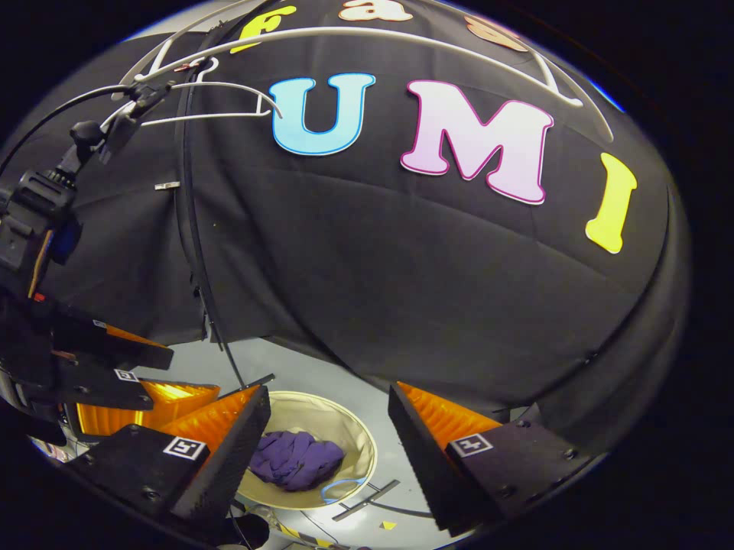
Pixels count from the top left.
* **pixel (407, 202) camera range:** 52.5 centimetres.
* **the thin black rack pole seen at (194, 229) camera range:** 43.0 centimetres.
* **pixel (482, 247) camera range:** 50.6 centimetres.
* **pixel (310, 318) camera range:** 80.2 centimetres.
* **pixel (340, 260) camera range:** 65.5 centimetres.
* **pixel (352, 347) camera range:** 78.8 centimetres.
